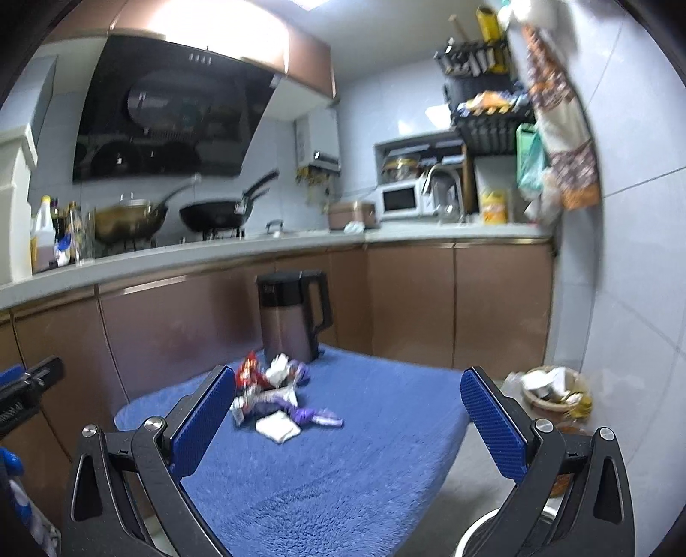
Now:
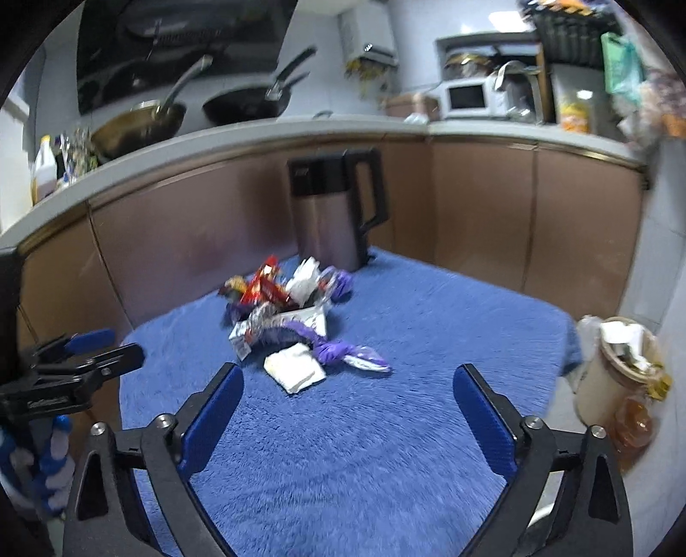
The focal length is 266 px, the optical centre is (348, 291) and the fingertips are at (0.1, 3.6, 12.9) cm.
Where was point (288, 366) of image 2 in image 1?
[274, 425]
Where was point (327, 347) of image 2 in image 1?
[300, 411]
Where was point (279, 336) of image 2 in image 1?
[265, 408]
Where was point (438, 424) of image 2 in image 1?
[378, 449]
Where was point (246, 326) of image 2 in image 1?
[243, 400]
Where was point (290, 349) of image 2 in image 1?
[273, 415]
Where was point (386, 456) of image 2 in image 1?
[349, 468]
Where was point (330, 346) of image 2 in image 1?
[302, 411]
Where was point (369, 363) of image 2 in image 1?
[329, 419]
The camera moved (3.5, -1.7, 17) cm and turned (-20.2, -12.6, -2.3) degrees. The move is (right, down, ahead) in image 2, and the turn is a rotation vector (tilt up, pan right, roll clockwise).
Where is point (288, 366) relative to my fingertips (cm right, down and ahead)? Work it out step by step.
Match in image 1: (274, 425)
Lens distortion: too large to triangulate
Depth ≈ 29.8 cm
Right of the camera ≈ -7.1 cm
Down from the camera ≈ 8.7 cm
Offset = (right, down, depth) − fingertips = (-7.1, 8.7, 29.8) − (0.1, 3.6, 12.9) = (-7.2, 5.1, 16.9) cm
Would closing now pinch that exact spot? no
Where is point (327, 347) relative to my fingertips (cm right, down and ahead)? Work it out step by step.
Match in image 1: (300, 411)
Lens distortion: too large to triangulate
Depth ≈ 30.1 cm
Right of the camera = (x − centre x) × depth ÷ focal length = (327 − 348) × 30.1 ÷ 266 = -2.4 cm
Down from the camera = (y − centre y) × depth ÷ focal length = (347 − 291) × 30.1 ÷ 266 = 6.3 cm
Offset = (right, down, depth) − fingertips = (-2.4, 6.3, 30.1) − (0.1, 3.6, 12.9) = (-2.5, 2.7, 17.2) cm
Would closing now pinch that exact spot? no
